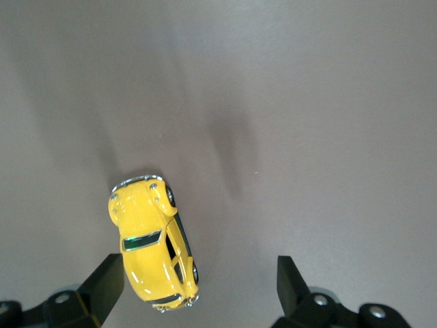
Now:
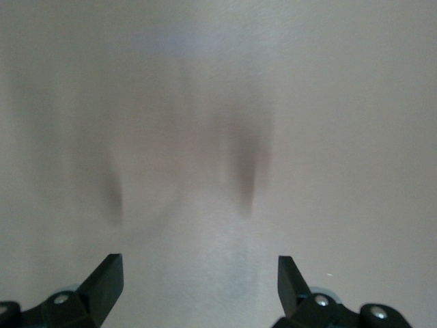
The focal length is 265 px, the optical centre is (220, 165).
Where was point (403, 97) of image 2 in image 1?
[387, 227]
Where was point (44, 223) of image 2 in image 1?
out of view
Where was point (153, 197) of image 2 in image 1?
out of view
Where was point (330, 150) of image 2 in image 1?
[333, 284]
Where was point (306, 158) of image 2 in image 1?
hidden
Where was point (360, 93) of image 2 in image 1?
[346, 236]
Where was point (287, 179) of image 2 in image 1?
hidden
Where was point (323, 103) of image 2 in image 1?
[316, 253]
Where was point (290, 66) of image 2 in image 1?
[279, 236]
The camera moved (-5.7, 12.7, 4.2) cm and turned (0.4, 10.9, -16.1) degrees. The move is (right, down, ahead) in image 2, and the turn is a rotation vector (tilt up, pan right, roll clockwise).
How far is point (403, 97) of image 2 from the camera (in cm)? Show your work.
Match in image 1: (387, 227)
Lens distortion: small
Without the rotation = (387, 227) rotated by (-0.4, -10.9, 16.1) degrees = (303, 257)
Parallax in y = 257 − 97 = 160 px
Pixels from centre = 257 − 165 = 92 px
Depth = (focal length × move down − pixels from centre × move ahead) / parallax = (265 × 12.7 − 92 × 4.2) / 160 = (3365.5 − 386.4) / 160 = 2979.1 / 160 = 18.6 cm
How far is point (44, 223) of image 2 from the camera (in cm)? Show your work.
Match in image 1: out of view, so can't triangulate
Depth ≈ 16.9 cm
